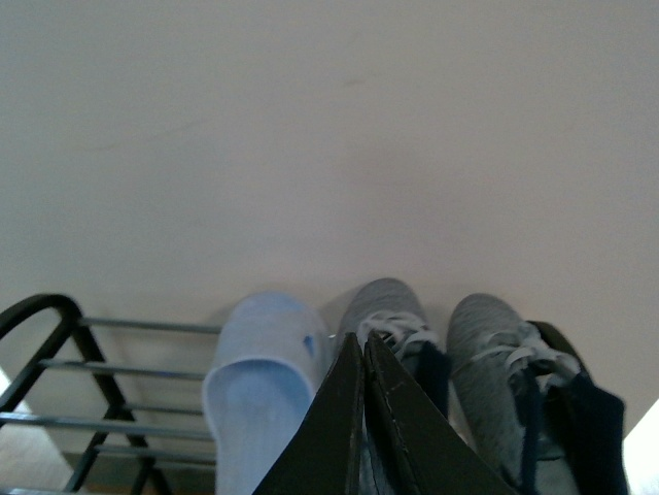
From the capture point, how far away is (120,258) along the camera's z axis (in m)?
0.414

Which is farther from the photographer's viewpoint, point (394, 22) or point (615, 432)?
point (394, 22)

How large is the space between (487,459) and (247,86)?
0.308m

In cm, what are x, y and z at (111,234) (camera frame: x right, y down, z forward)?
(-21.4, -1.8, 40.0)

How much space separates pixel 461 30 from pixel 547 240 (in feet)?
0.689

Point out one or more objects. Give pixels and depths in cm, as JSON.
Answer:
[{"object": "rack", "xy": [61, 366], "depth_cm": 37.7}]

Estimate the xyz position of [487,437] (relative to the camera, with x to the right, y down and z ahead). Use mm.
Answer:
(95, 112, 246)

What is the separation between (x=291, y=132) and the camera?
339mm

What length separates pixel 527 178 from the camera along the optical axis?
355mm

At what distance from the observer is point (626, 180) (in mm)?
355

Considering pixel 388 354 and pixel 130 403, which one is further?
pixel 130 403

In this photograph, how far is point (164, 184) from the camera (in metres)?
0.369

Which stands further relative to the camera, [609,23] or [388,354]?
[609,23]

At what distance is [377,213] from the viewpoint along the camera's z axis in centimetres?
37.8

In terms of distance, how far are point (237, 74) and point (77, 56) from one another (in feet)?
0.404

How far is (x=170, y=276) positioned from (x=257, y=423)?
19.7 centimetres

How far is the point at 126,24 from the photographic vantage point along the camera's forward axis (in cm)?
29.9

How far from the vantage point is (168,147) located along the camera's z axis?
0.350 m
